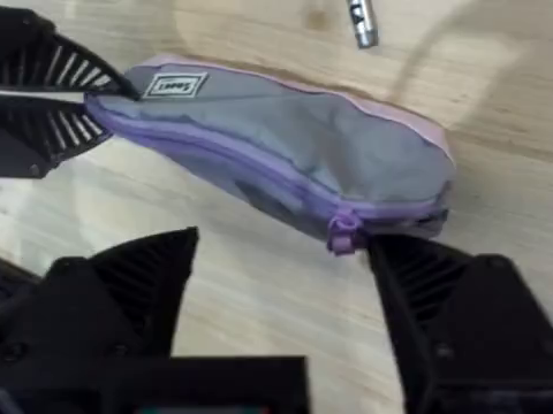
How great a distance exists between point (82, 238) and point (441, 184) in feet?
1.111

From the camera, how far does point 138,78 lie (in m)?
0.264

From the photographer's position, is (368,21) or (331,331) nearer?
(368,21)

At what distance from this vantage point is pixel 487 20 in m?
0.220

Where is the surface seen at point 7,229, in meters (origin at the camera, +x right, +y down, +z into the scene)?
(-0.290, 0.024, 0.455)

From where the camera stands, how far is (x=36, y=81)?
22.8cm

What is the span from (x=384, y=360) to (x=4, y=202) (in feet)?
1.331

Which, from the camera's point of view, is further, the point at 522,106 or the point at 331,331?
the point at 331,331

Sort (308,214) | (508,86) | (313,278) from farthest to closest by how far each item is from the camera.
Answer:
(313,278), (508,86), (308,214)

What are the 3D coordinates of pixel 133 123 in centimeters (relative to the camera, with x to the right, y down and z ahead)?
(-7.3, -4.3, 21.6)

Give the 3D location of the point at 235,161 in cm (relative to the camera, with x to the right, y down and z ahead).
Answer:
(-1.9, -2.1, 19.7)

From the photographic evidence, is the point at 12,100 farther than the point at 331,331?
No

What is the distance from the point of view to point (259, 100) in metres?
0.218

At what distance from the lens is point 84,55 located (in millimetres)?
228

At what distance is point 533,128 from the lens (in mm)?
227

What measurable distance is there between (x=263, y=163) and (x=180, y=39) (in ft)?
0.523

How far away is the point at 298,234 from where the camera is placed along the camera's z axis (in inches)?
12.10

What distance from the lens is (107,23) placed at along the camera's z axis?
0.320 meters

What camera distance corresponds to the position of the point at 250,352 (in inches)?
14.31

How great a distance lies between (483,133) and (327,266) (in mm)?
135

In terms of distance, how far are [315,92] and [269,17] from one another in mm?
63

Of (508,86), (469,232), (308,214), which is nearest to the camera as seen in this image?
(308,214)
